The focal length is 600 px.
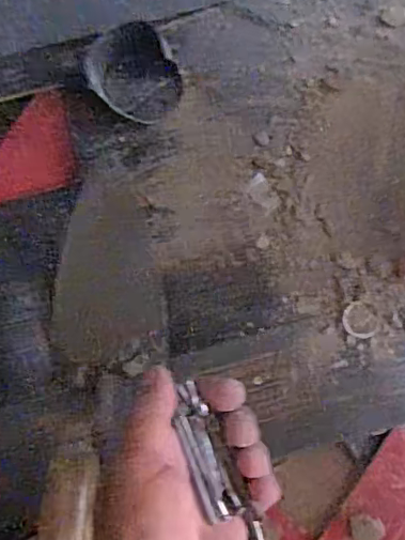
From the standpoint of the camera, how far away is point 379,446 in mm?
392

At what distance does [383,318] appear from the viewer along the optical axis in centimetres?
39.9

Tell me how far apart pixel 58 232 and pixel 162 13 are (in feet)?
0.609

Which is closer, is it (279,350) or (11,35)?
(279,350)

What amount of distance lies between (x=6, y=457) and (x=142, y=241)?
176 millimetres

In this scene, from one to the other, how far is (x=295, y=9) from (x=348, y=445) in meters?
0.326

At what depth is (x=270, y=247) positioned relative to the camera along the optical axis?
417 mm

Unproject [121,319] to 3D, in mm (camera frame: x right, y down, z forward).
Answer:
(-57, 34, 422)

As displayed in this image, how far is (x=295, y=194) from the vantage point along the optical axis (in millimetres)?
421

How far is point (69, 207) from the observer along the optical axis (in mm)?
451

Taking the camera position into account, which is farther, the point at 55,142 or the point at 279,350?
the point at 55,142

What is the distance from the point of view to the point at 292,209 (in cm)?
41.8

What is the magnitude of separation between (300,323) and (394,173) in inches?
4.95

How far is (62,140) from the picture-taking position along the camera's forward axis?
18.11 inches

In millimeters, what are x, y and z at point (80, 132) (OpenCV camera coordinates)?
(-92, -104, 458)

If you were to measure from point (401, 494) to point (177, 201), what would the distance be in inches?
9.84

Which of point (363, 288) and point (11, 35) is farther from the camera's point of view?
point (11, 35)

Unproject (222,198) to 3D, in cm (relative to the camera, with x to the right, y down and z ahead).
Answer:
(1.5, -5.1, 43.2)

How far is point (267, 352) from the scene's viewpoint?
0.409 metres

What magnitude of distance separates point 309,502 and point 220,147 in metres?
0.255

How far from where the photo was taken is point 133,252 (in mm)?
431
